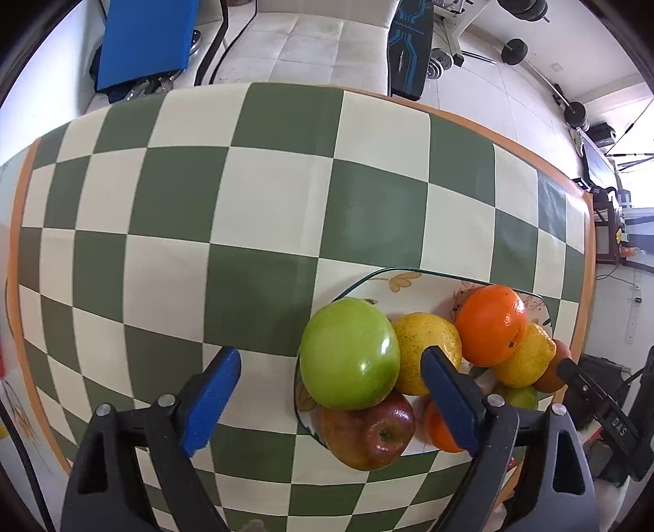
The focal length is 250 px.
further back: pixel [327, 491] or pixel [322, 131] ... pixel [327, 491]
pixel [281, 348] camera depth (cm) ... 18.3
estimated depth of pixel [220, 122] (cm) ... 16.1
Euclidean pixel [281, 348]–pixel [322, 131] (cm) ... 17.1
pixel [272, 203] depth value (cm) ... 17.4
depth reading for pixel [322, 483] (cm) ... 19.9
